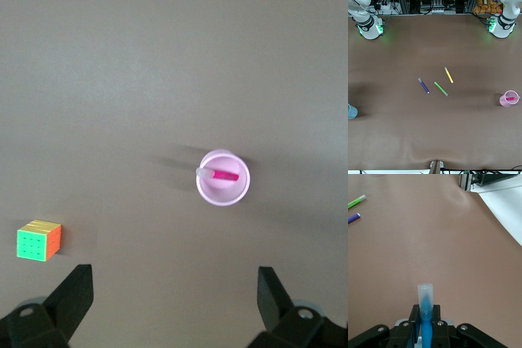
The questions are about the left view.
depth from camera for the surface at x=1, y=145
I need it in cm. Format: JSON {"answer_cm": 60.3}
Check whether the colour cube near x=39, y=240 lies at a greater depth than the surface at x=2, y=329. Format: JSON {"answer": true}
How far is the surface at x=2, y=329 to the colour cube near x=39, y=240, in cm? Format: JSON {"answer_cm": 51.1}
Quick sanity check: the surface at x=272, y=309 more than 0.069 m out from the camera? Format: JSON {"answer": true}
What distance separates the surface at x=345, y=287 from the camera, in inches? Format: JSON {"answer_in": 23.0}
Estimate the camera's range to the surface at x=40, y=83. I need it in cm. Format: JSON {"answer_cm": 57.0}
